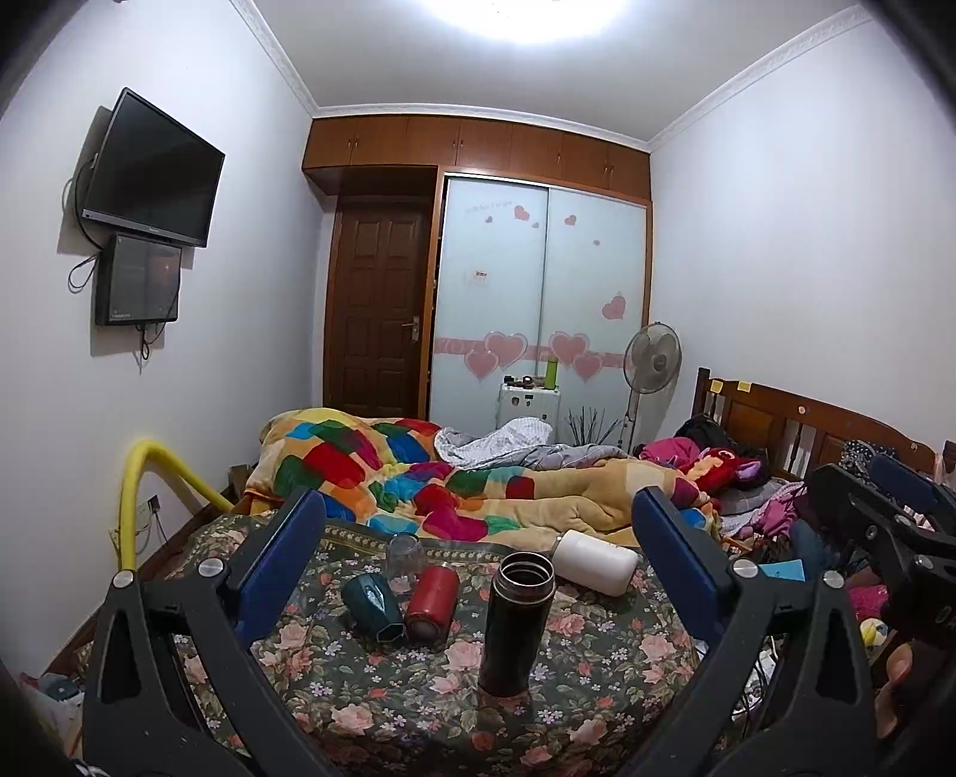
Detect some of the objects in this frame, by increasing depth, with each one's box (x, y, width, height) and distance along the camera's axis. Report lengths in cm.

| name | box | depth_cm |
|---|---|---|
| black thermos bottle | [478, 552, 78, 146] | 29.0 |
| red cup | [405, 565, 54, 77] | 41.4 |
| dark green cup | [341, 573, 64, 70] | 41.5 |
| white bottle | [551, 530, 88, 66] | 49.7 |
| clear glass cup | [385, 533, 42, 60] | 50.4 |
| colorful patchwork blanket | [246, 408, 470, 143] | 110.7 |
| electric standing fan | [618, 322, 63, 130] | 195.2 |
| brown wooden door | [303, 117, 54, 52] | 207.6 |
| brown wooden door | [351, 116, 57, 49] | 210.7 |
| brown wooden door | [406, 115, 55, 51] | 213.5 |
| brown wooden door | [456, 119, 57, 52] | 216.4 |
| brown wooden door | [508, 124, 54, 55] | 219.0 |
| brown wooden door | [560, 133, 49, 56] | 221.9 |
| brown wooden door | [608, 144, 43, 56] | 225.1 |
| brown wooden door | [324, 205, 102, 213] | 289.8 |

